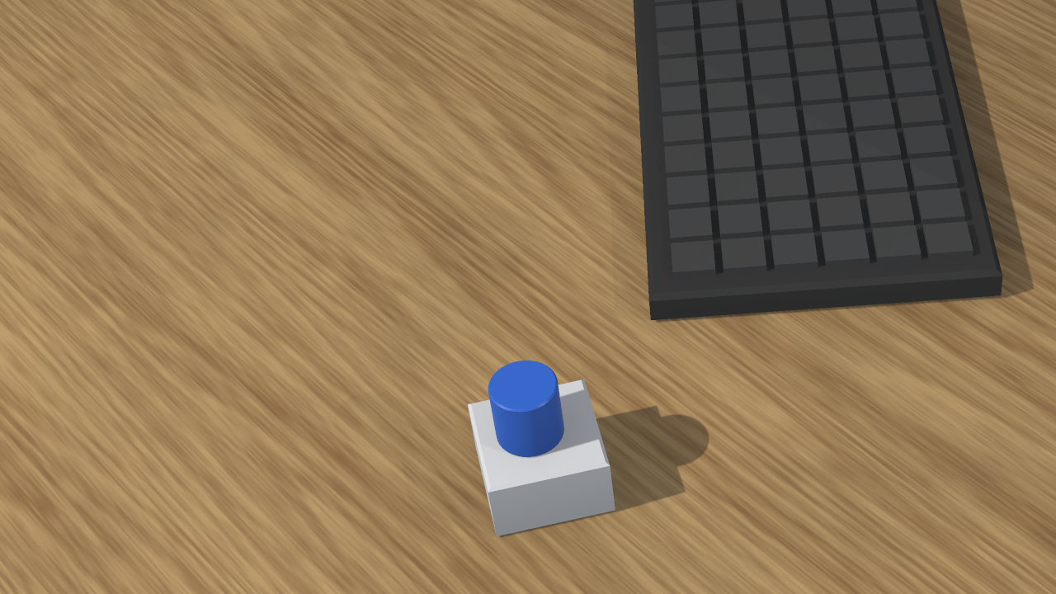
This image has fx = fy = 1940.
Does the spot at x=382, y=286 appear closer to the camera than the block seen at x=548, y=475 in this picture? No
Work out how far the cylinder seen at x=526, y=408 is from the camera's viewpoint. [cm] 64 cm
Guess how far the spot at x=98, y=101 is from the lens. [cm] 87 cm
From where this photo was taken, how far away is the spot at x=1025, y=247? [cm] 74 cm
Depth estimate for the spot at x=890, y=2, please. [cm] 83 cm
Tell me if the spot at x=855, y=200 is nearer to the camera than 98 cm. Yes
Is the camera more than 40 cm away from the spot at x=905, y=334? Yes
